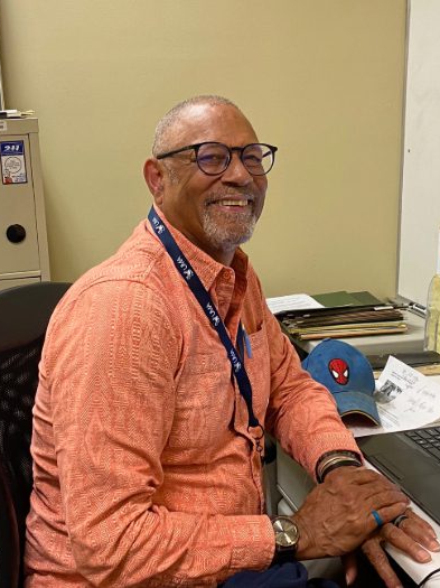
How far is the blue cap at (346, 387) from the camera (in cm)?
174.0
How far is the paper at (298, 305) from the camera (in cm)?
252.0
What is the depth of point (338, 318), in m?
2.289
